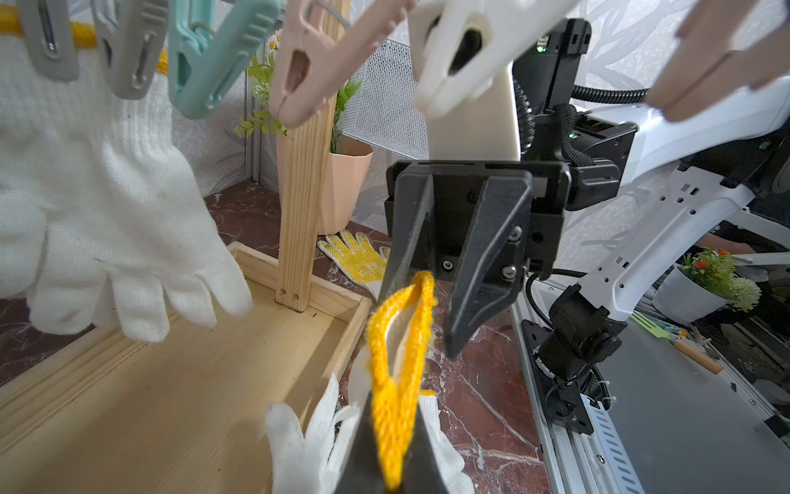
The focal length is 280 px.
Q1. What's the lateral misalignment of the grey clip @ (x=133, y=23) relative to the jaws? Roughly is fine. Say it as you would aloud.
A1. ninety-nine millimetres to the left

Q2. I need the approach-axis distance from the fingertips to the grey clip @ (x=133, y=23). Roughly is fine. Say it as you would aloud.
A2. sixty-eight millimetres

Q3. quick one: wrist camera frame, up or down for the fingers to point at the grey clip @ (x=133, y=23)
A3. up

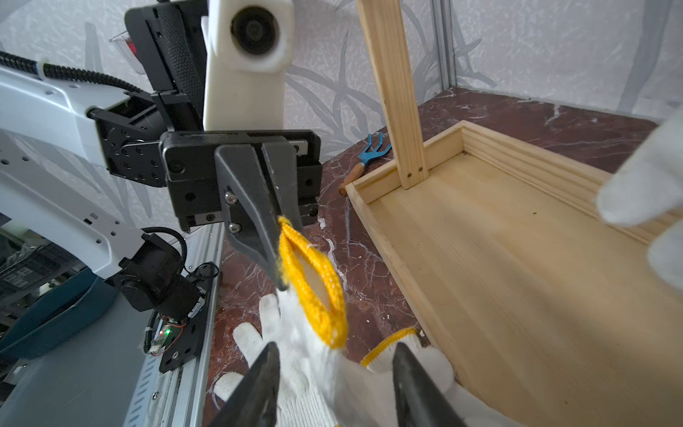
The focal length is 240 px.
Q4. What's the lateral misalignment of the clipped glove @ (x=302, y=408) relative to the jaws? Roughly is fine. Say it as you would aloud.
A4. thirty-five millimetres to the left

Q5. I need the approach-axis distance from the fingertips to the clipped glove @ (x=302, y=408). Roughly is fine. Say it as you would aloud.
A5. eighty millimetres

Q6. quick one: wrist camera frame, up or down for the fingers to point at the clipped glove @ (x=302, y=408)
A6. down

